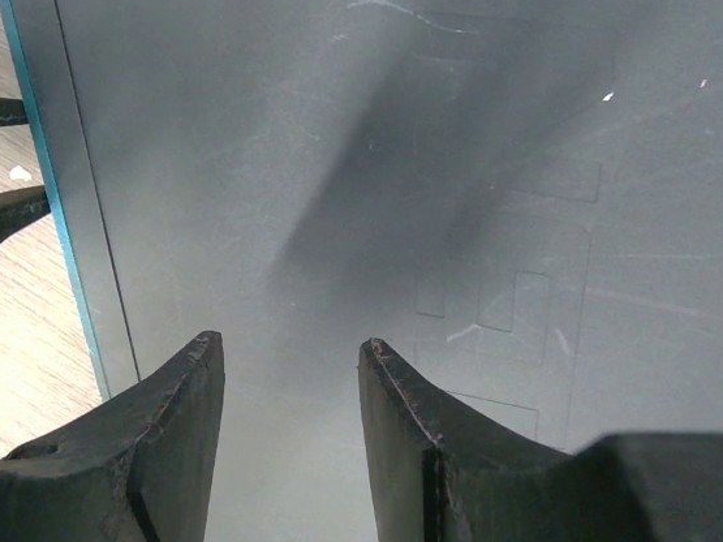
<question>Can you measure point (196,4) to point (168,170)? In centimetres, please. Round it. Just the number.</question>
<answer>5</answer>
<question>How far back from the lens is point (511,171)? In centimetres, please. Round it. Just the number.</question>
<answer>16</answer>
<question>How long would a straight line from point (599,377) to point (140,477) be? In centimetres, please. Round it. Just the number.</question>
<answer>15</answer>
<question>How far away does point (140,477) sit from the point where this was shot? In centimetres, please. Round it. Just the number.</question>
<answer>7</answer>
<question>Estimate the distance between the camera and point (168,170). In centimetres, please. Round it. Just the number.</question>
<answer>17</answer>
<question>If I'm looking through this camera, how far away is point (599,377)? In centimetres, please. Round it. Just the number.</question>
<answer>18</answer>
<question>Along the viewing direction, how far away is point (593,129)? In centimetres, please. Round it. Just the number.</question>
<answer>15</answer>
